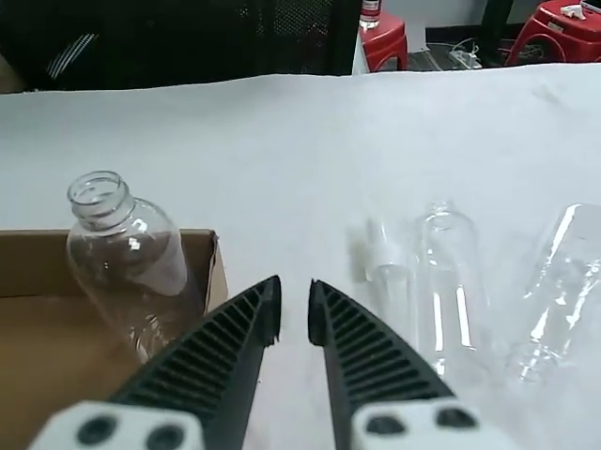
Prompt: Estimate the real-world distance between the box at pixel (x=66, y=352) and the spot at pixel (x=312, y=72). (in centimetres) Roughly is fine. Tell me briefly.
Response: Estimated: 47cm.

Prompt: What distance is the spot at pixel (x=382, y=75) from the camera at? (in centimetres) Roughly is fine. Tell me briefly.
Response: Roughly 42cm from the viewpoint.

Prompt: How far is it from the spot at pixel (x=542, y=350) over to the spot at pixel (x=382, y=75)? (in centimetres) Roughly is fine. Tell me briefly.
Response: Somewhere around 29cm.

Prompt: Looking at this photo, what's the depth of the box at pixel (x=66, y=352)? (in centimetres) Roughly is fine. Tell me briefly.
Response: Roughly 22cm from the viewpoint.

Prompt: does the spot at pixel (x=389, y=122) sit closer to the lens than the spot at pixel (x=423, y=31) does
Response: Yes.

